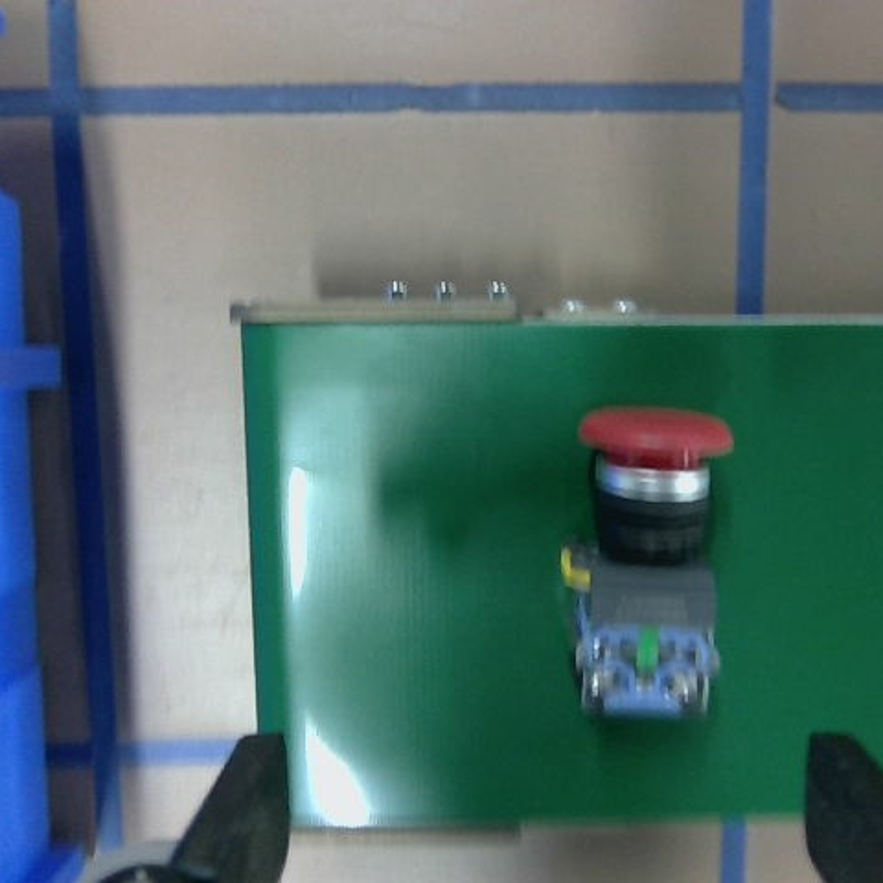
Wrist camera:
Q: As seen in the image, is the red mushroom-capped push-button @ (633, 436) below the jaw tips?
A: No.
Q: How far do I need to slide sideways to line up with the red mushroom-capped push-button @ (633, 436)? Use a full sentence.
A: The off-center distance of the red mushroom-capped push-button @ (633, 436) from the gripper centerline is 2.7 centimetres to the right.
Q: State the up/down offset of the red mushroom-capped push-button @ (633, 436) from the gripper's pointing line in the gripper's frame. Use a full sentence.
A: Measured in the wrist cam image, the red mushroom-capped push-button @ (633, 436)'s vertical distance from the end effector's aim line is 5.2 centimetres up.
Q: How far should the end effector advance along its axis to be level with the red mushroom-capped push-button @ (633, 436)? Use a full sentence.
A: The fingertips would come level with the red mushroom-capped push-button @ (633, 436) after a forward move of 7.9 centimetres.
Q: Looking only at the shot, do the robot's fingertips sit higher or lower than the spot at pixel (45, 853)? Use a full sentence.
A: The robot's fingertips are higher in the shot.
